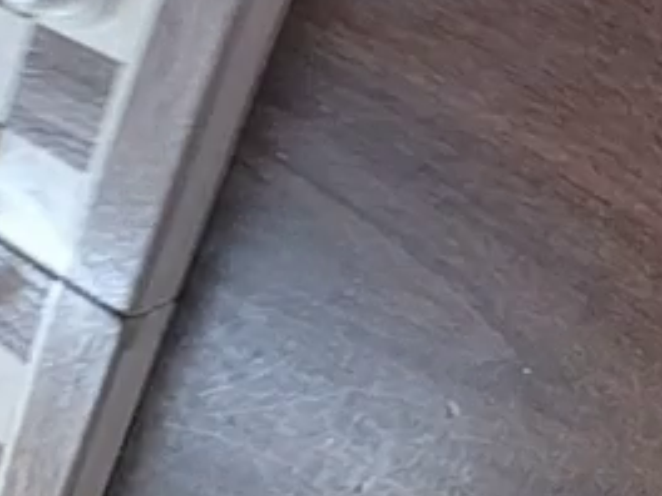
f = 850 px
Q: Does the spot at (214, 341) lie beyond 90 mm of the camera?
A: Yep.
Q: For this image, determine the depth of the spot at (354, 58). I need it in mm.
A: I'd estimate 204 mm.
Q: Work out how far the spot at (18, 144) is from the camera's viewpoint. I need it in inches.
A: Estimated at 8.3 in.
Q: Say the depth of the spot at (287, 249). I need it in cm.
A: It's about 21.9 cm away.
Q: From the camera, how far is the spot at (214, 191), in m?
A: It's 0.220 m away.
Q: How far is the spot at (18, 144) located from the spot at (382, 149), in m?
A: 0.094 m
